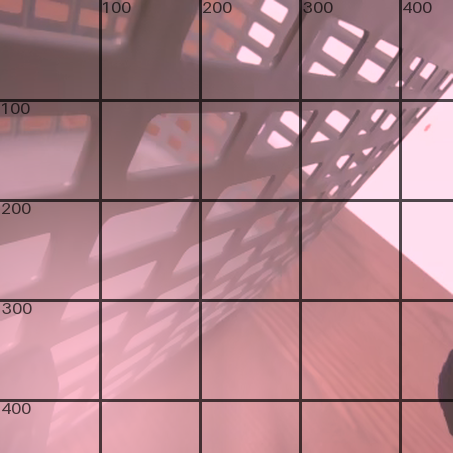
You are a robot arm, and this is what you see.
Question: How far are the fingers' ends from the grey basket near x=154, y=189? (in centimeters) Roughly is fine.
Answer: 5

